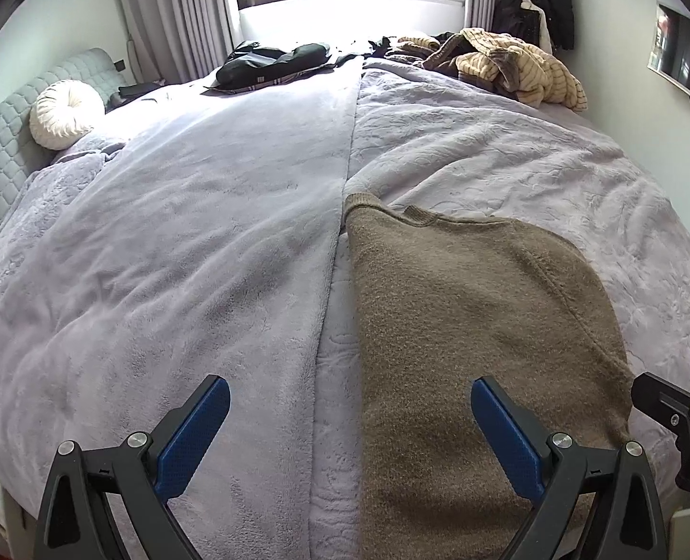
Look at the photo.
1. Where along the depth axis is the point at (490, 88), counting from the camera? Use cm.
Approximately 59.6 cm.
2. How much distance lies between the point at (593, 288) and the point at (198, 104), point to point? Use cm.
Approximately 89.8 cm.
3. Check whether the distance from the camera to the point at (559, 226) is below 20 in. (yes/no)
Yes.
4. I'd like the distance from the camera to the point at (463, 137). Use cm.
Approximately 40.2 cm.
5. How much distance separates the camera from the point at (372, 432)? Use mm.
Approximately 144 mm.
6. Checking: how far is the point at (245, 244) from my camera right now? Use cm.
Approximately 28.6 cm.
